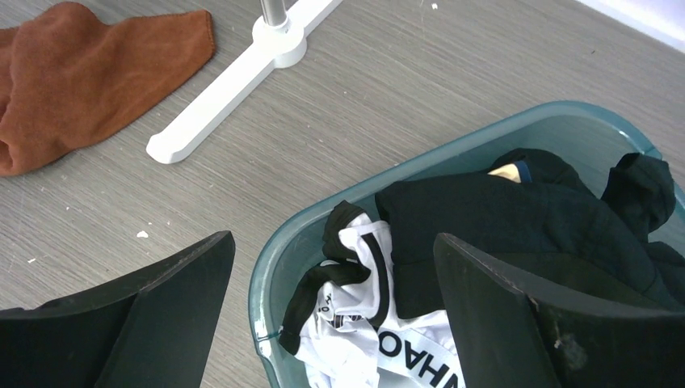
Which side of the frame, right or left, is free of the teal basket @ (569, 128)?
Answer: left
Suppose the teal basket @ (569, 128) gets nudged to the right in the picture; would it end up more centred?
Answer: no
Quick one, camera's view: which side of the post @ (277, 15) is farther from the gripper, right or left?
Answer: left
